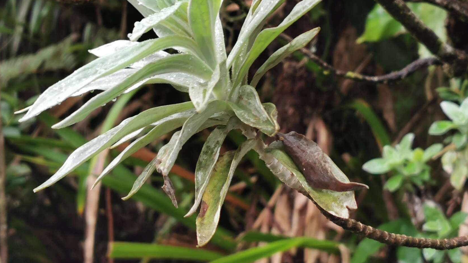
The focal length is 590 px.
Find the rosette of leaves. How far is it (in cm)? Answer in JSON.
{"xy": [187, 61], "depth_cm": 44.0}
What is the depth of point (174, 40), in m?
0.43
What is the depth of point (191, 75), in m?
0.46
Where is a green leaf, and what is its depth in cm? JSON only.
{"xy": [113, 137], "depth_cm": 42.5}
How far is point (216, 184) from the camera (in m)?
0.43
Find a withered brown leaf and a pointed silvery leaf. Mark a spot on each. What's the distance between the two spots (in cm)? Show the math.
Withered brown leaf: pixel (314, 163), depth ≈ 39.8 cm
Pointed silvery leaf: pixel (135, 78), depth ≈ 40.7 cm
Gap across the image ≈ 13.4 cm
Depth gap = 40.7 − 39.8 = 0.9 cm
Distance = √(gap across the image² + depth gap²) = √(13.4² + 0.9²) = 13.4 cm
